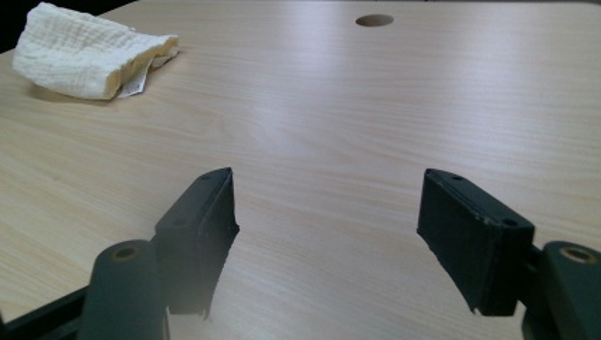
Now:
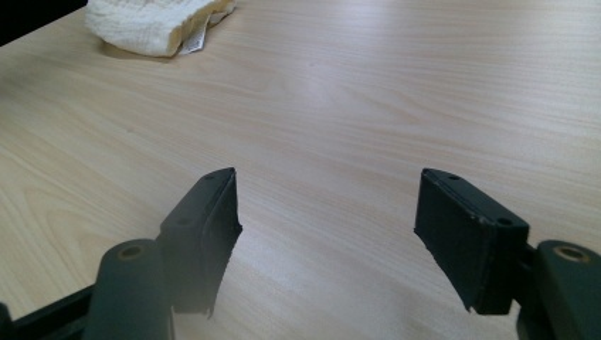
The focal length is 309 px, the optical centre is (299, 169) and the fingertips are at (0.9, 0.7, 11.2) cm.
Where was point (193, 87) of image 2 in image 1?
[130, 131]
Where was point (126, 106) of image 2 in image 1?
[55, 153]
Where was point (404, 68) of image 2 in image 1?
[338, 110]
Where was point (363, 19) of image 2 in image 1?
[301, 63]
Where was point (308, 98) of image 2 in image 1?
[248, 140]
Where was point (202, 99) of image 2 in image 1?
[139, 143]
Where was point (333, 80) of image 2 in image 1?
[273, 121]
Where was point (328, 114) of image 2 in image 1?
[267, 155]
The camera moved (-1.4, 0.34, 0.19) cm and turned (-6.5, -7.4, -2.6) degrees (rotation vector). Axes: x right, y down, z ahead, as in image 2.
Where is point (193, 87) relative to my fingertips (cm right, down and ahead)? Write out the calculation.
In image 1: (130, 131)
Lens distortion: small
With the camera's turn undone = (130, 131) rotated by (6.5, 7.4, 2.6) degrees = (178, 92)
Shift in x = 178 − 193 = -15 px
Pixels from centre = 178 − 299 = -121 px
Depth = (focal length × move right − pixels from centre × move ahead) ÷ shift = (309 × (-1.4) − (-121) × 0.19) ÷ (-15) = (-432.6 − (-22.99)) ÷ (-15) = -409.61 ÷ (-15) = 27.3 cm
Right of the camera = (x − centre x) × depth ÷ focal length = (193 − 299) × 27.3 ÷ 309 = -9.4 cm
Down from the camera = (y − centre y) × depth ÷ focal length = (87 − 169) × 27.3 ÷ 309 = -7.2 cm
Offset = (right, down, depth) − fingertips = (-9.4, -7.2, 27.3) − (0.9, 0.7, 11.2) = (-10.3, -7.9, 16.1) cm
Is that point where the fingertips would close? no
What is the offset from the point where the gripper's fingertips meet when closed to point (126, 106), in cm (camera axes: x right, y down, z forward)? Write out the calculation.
In image 1: (55, 153)
Lens distortion: small, but the shift is too small to rely on once the turn is undone
Depth by eye ≈ 27.6 cm
Right of the camera ≈ -15.6 cm
Down from the camera ≈ -5.6 cm
Offset = (right, down, depth) − fingertips = (-15.6, -5.6, 27.6) − (0.9, 0.7, 11.2) = (-16.5, -6.3, 16.4) cm
Is that point where the fingertips would close? no
